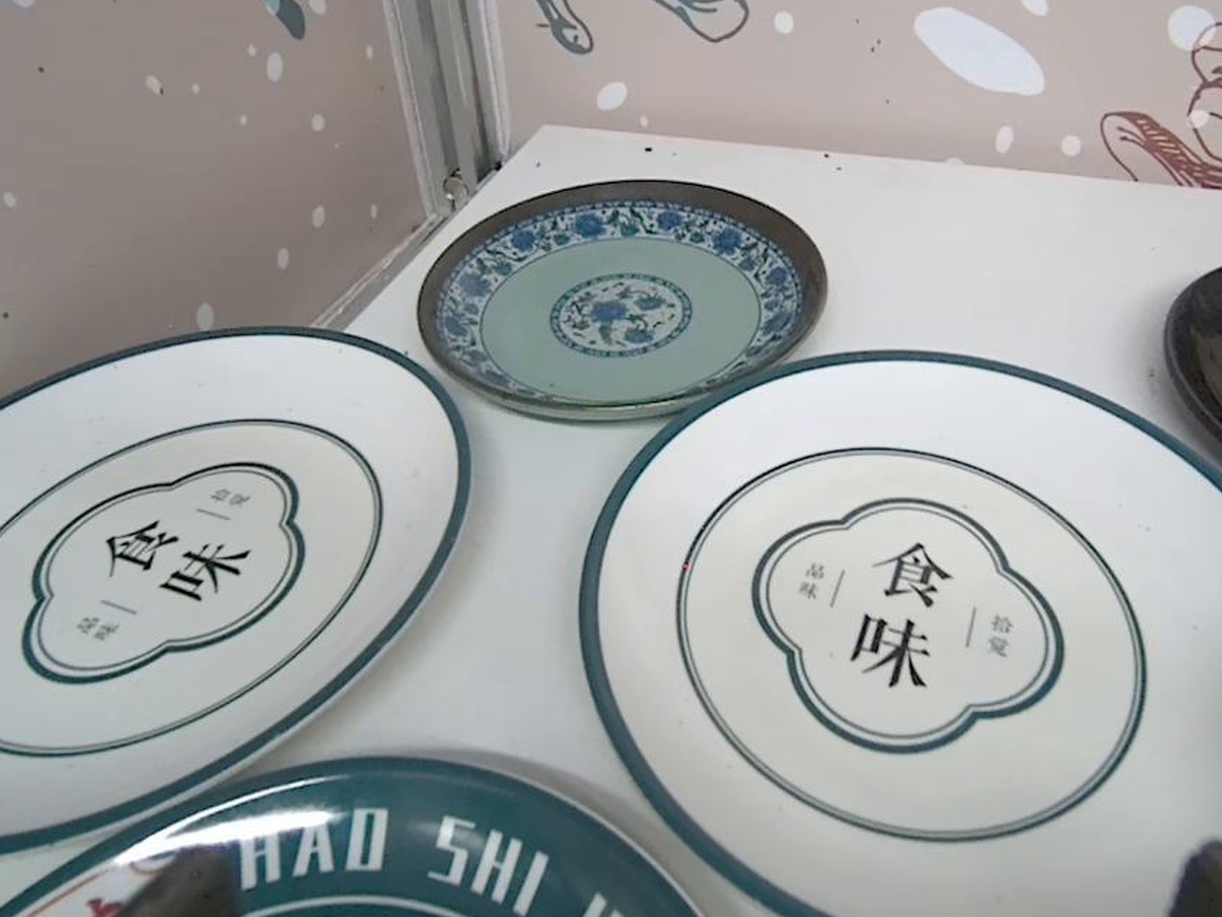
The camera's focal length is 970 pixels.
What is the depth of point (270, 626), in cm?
25.6
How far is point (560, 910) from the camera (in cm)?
19.0
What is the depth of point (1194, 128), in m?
0.45
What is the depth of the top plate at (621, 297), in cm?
36.5
